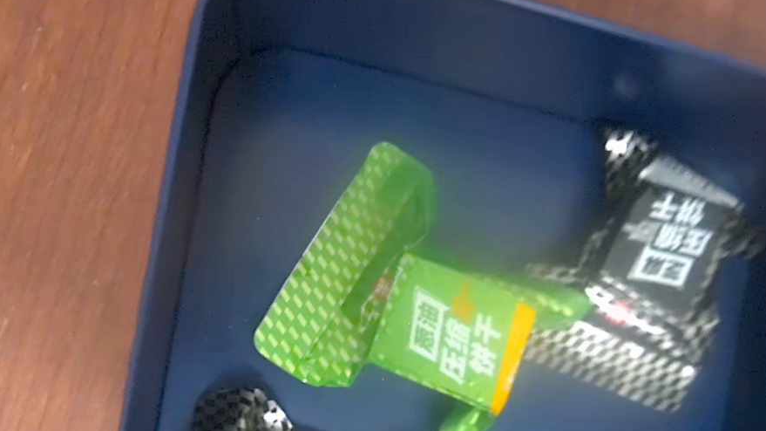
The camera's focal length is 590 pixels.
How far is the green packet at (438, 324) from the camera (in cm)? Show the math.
Real span ~ 7.0 cm
Opposite edges: (312, 240), (515, 375)
Span in the image = sqrt((515 - 312)**2 + (375 - 240)**2) = 244 px
Distance = focal length * real span / span in the image = 590 * 7.0 / 244 = 16.9 cm
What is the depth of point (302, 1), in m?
0.145
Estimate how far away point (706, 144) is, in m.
0.177
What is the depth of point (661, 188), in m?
0.177
